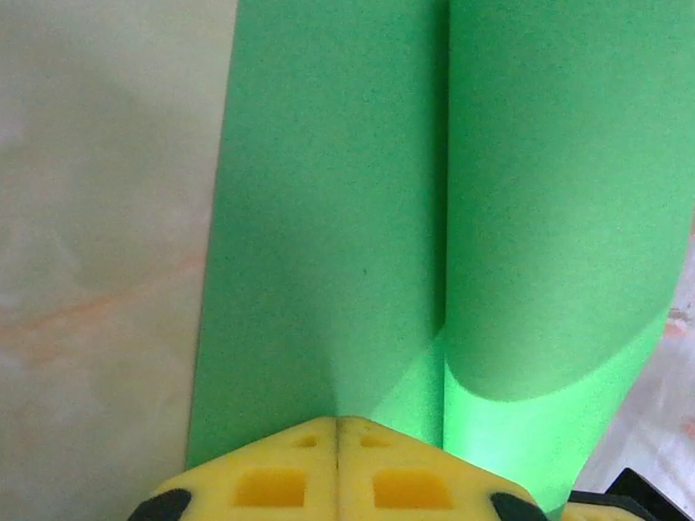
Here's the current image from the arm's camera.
From the camera's viewpoint, is the paper at (x=332, y=214) closer in than the spot at pixel (x=666, y=492)? True or false? true
Let me check the distance from the spot at pixel (x=452, y=16) to the paper at (x=332, y=214). Measure in centimetres. 4.2 cm
distance from camera to the spot at pixel (x=354, y=290) in centimetres? 8.9 cm
